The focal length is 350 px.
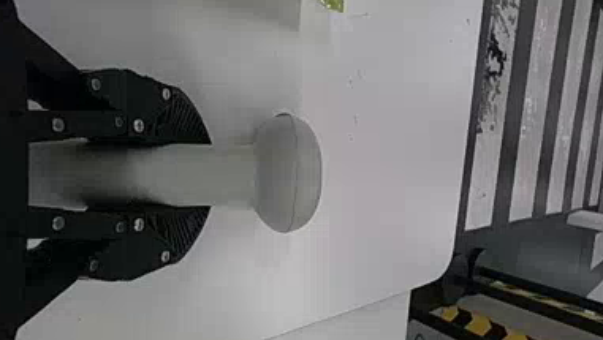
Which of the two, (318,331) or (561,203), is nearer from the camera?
(318,331)

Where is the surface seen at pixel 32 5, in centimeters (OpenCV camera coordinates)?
(-12.1, -7.4, 15.9)

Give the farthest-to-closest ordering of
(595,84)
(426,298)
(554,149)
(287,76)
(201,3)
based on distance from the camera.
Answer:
(595,84)
(554,149)
(426,298)
(287,76)
(201,3)

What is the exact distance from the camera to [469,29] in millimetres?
408

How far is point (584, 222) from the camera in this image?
12.171ft

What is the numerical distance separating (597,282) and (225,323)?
737.3 centimetres

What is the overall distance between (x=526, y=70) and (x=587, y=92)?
1.92m

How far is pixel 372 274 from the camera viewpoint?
34.1 cm

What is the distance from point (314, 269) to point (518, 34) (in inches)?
106.70

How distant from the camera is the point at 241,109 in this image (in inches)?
9.05

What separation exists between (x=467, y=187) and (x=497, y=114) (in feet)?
1.90

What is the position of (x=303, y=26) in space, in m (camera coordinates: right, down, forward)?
(0.001, -0.106, 0.254)

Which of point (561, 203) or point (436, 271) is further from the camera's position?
point (561, 203)

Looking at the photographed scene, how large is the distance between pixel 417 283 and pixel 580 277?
5715 millimetres

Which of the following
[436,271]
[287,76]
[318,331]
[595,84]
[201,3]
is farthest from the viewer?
[595,84]

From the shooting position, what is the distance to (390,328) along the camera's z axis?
43.9 cm

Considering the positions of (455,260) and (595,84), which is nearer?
(455,260)

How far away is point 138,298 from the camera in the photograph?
20.3cm

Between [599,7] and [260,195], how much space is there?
4.95 m

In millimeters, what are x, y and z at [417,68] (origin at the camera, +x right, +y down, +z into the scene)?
(119, -104, 349)

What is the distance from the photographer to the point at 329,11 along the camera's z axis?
10.56 inches

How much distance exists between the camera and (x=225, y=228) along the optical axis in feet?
0.76

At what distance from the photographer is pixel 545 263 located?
3.37 m
